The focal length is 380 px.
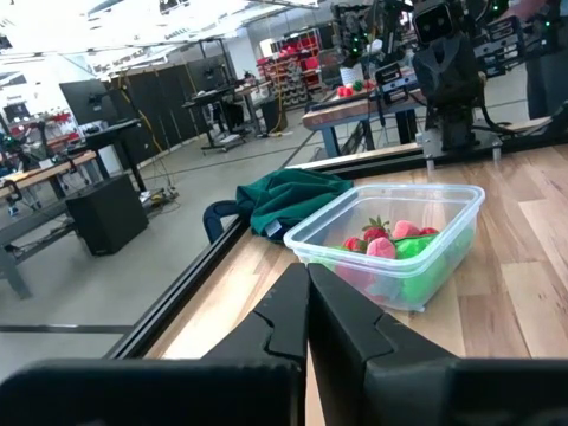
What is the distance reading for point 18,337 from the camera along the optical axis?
2.33 meters

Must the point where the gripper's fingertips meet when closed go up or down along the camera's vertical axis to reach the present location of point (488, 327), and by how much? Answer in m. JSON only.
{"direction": "down", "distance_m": 0.074}

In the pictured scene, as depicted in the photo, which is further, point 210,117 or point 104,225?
point 210,117

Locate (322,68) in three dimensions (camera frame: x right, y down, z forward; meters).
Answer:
(0.505, -1.912, 5.075)

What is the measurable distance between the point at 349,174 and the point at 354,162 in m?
0.05

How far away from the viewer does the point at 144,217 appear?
360.6 cm

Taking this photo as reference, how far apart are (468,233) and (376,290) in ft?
0.39

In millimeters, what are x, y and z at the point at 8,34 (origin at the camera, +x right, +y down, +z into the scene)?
(-3118, -2018, 4262)

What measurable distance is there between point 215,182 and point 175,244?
4.884ft

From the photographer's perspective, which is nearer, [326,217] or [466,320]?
[466,320]

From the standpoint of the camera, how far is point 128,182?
351.1 cm

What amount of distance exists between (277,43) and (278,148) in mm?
1560

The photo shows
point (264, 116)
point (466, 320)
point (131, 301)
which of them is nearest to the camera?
point (466, 320)

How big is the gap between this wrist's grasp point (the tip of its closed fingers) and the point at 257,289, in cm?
37.2

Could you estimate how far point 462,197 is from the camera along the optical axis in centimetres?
41.1

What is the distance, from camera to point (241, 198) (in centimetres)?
67.7

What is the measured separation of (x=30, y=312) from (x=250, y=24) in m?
4.37

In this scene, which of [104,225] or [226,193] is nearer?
[104,225]

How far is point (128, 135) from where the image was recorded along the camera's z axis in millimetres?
4178

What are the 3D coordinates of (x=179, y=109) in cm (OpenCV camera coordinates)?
(-149.2, -147.2, 543.5)

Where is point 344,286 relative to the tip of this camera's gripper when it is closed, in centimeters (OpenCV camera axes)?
(0.6, -0.3, -2.1)

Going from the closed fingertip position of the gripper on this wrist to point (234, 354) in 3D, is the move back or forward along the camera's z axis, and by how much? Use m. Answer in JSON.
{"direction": "back", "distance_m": 0.052}

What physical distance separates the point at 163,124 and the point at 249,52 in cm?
155.1

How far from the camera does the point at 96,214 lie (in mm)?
3154

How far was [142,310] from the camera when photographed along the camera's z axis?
222.8cm

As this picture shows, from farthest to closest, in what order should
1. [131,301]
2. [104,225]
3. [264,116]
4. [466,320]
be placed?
[264,116], [104,225], [131,301], [466,320]

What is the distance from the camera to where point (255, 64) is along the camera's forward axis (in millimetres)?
5374
